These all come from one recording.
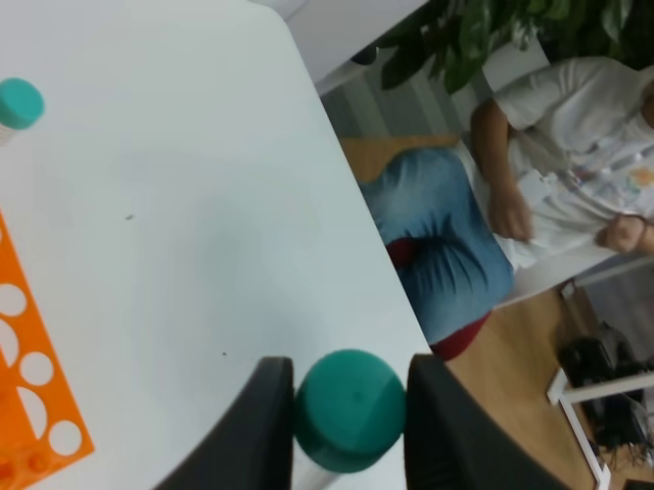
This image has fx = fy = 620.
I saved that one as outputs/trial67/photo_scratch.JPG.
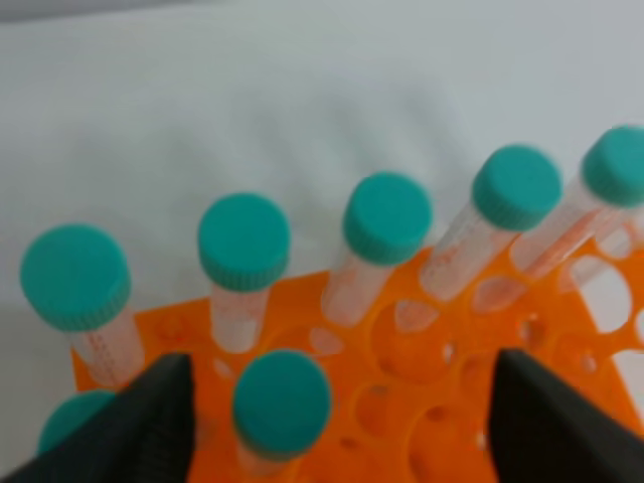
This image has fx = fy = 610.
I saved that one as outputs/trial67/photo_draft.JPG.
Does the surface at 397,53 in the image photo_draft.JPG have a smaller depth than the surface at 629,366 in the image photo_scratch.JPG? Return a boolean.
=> true
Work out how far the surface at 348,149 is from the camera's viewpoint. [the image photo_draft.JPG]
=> roughly 0.29 metres
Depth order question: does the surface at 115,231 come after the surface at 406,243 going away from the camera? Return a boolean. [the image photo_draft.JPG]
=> true
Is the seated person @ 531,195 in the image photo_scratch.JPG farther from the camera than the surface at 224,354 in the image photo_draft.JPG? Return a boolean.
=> true
